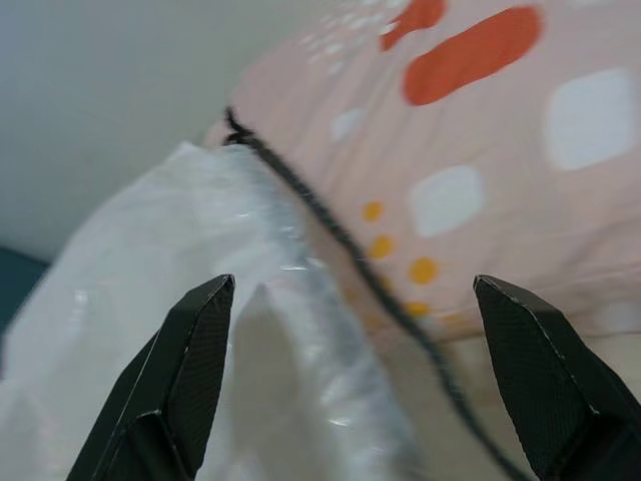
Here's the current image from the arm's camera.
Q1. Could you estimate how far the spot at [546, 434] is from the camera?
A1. Approximately 0.078 m

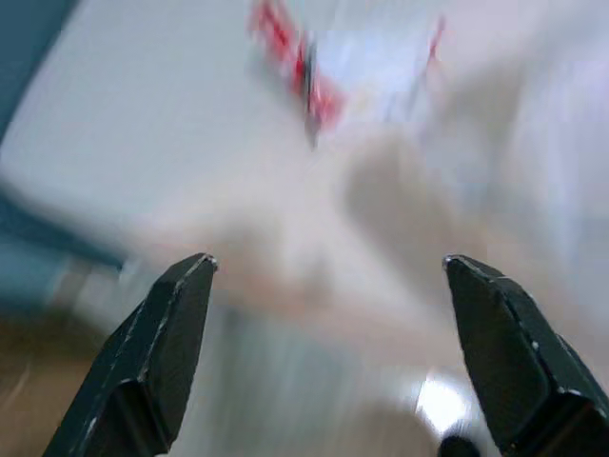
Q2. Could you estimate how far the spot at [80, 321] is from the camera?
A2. Approximately 0.802 m

